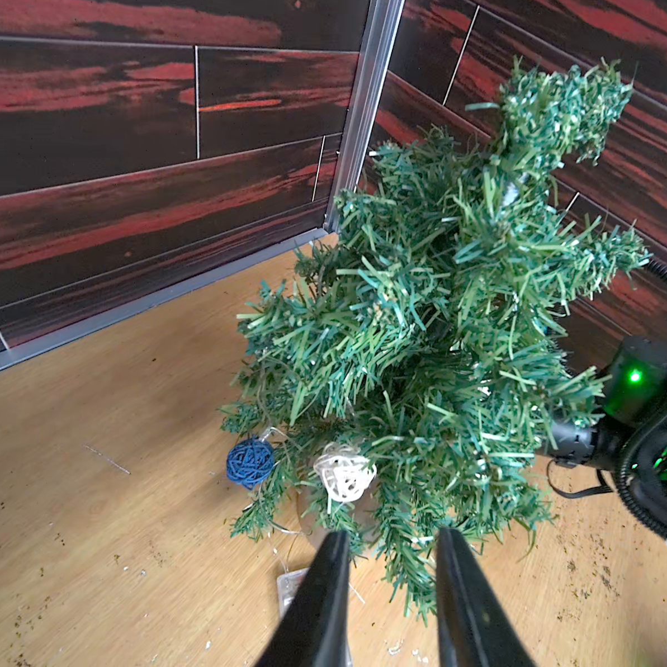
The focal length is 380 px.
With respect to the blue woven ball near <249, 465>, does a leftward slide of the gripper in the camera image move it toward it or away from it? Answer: toward it
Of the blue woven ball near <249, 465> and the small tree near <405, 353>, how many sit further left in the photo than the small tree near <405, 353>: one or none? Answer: one
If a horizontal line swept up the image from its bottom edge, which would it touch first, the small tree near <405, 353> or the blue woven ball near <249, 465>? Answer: the blue woven ball
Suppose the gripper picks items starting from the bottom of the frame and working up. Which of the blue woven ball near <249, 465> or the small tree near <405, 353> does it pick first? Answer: the blue woven ball
